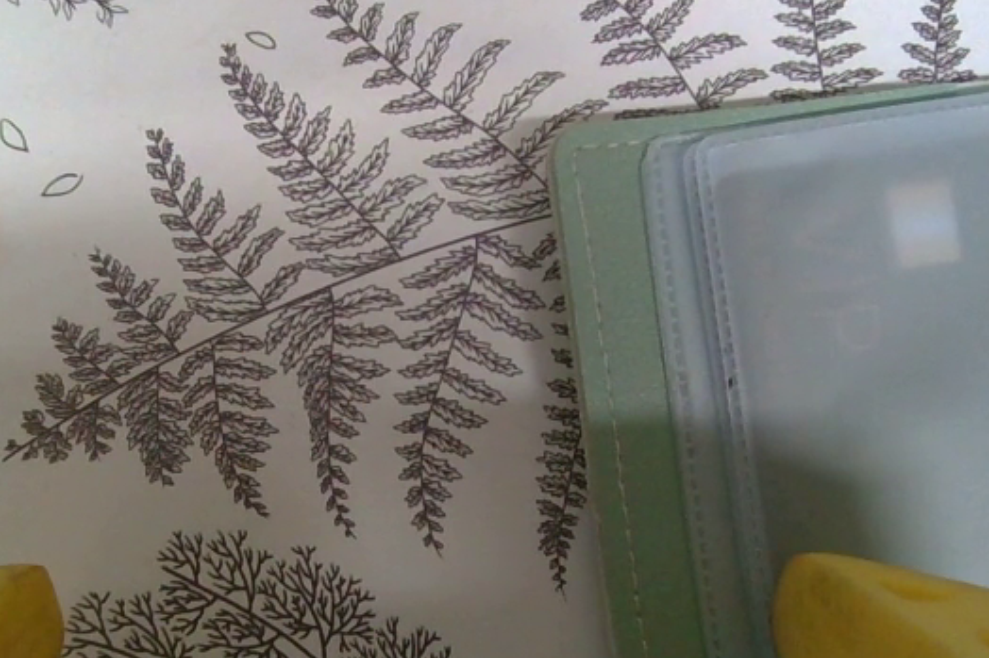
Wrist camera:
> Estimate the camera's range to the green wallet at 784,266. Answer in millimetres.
95 mm
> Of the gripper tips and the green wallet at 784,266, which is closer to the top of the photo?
the green wallet at 784,266
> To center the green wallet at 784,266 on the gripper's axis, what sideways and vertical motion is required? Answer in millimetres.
47 mm right, then 37 mm up
